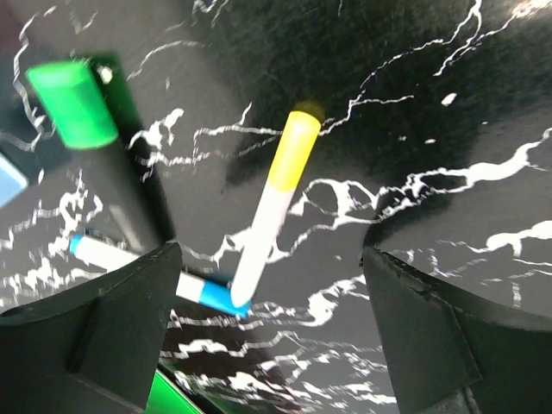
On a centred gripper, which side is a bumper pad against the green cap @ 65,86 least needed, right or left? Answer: Right.
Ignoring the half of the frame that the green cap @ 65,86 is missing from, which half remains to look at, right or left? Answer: Left.
